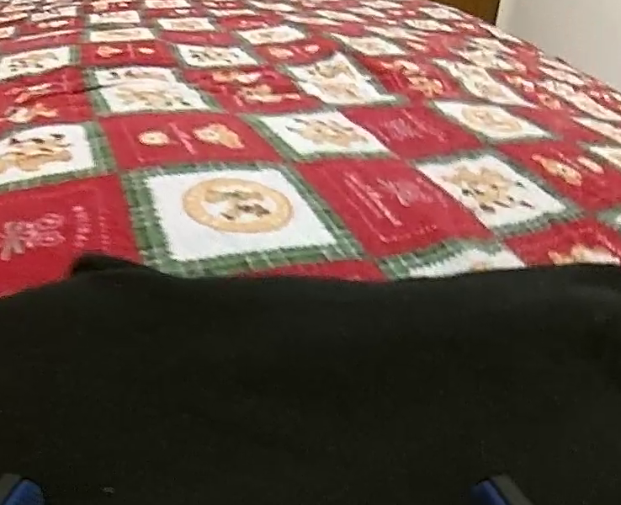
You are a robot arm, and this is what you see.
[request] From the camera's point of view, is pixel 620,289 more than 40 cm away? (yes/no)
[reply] no
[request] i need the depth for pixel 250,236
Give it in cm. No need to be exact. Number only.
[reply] 22
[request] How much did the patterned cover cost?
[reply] The price of the cover cannot be determined from the photo.
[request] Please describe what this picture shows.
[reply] A black piece of cloth lies in the foreground on a red, white and green patchwork-patterned cover, with a pale wall in the upper right corner and blue-tipped gripper fingers at the bottom edge.
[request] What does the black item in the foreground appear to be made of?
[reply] It appears to be made of soft fabric.
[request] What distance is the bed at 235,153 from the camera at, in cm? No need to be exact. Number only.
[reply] 29
